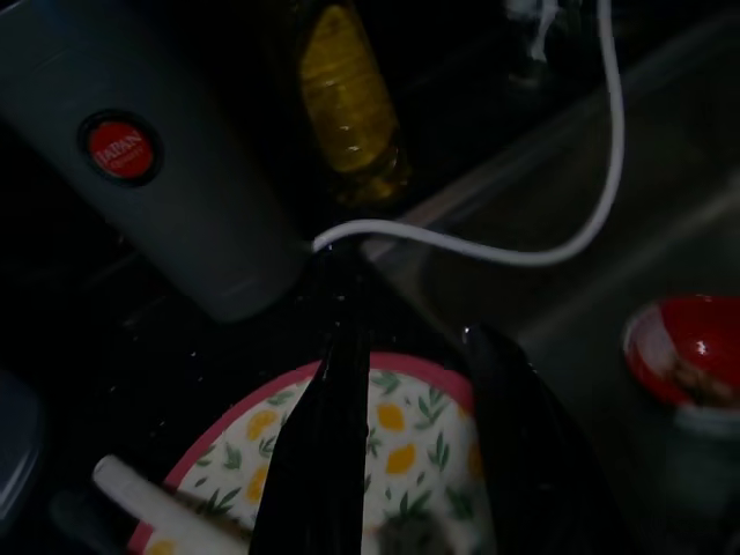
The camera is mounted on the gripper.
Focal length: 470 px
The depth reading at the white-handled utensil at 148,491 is 0.26 m.
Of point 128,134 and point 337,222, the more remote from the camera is point 337,222.
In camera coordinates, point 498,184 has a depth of 0.45 m.
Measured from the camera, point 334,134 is 0.42 m away.
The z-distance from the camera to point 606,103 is 0.46 m.
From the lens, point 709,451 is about 0.39 m away.
